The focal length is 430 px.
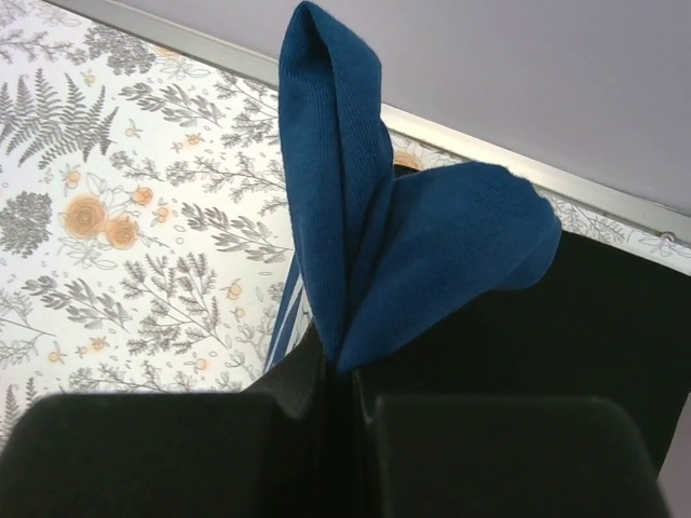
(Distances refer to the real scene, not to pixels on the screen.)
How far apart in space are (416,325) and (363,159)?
4.1 centimetres

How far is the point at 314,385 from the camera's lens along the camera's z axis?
8.2 cm

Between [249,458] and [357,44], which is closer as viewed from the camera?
[249,458]

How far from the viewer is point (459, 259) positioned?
105 mm

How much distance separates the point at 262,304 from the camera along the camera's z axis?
14.33 inches

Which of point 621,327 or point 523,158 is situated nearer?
point 621,327

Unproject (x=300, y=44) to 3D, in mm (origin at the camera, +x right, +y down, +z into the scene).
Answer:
(-11, -51, 98)

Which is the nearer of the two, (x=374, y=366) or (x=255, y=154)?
(x=374, y=366)

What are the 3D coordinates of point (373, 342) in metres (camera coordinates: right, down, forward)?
(0.006, 0.018, 0.098)

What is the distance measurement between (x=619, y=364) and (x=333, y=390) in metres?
0.325

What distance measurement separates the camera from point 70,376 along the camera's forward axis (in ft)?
1.204

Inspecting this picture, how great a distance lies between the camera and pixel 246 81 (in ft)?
1.304

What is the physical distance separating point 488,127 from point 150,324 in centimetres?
33.9

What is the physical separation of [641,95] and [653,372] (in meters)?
0.203

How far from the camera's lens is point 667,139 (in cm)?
29.4

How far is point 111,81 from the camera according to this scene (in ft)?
1.340

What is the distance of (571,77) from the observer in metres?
0.287

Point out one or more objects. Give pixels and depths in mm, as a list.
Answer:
- metal rail (454, 130): 385 mm
